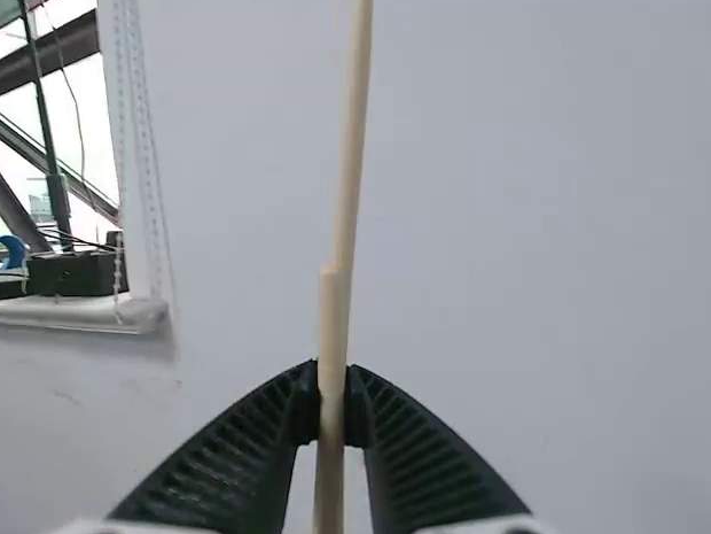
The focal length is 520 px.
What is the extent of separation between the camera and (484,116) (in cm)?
34.1

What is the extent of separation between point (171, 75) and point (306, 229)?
0.661ft

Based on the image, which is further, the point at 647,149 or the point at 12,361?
the point at 12,361

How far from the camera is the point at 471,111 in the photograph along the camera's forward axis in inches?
13.59

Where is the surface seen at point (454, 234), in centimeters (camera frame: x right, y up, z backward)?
(7.0, 2.3, -36.5)

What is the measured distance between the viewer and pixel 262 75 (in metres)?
0.433

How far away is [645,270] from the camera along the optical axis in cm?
30.7

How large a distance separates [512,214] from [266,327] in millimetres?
243

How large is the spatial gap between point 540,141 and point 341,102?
0.154 metres

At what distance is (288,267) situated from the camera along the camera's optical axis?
44.8cm

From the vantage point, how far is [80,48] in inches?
30.64

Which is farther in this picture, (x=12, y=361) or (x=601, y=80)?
(x=12, y=361)

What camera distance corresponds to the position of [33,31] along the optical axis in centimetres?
77.9

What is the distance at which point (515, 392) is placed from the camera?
1.178 ft

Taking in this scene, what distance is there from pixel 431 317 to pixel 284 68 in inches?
9.08

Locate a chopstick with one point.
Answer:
(353, 145)

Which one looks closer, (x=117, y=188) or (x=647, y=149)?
(x=647, y=149)

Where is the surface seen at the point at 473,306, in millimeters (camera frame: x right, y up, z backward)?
(84, -28, -365)
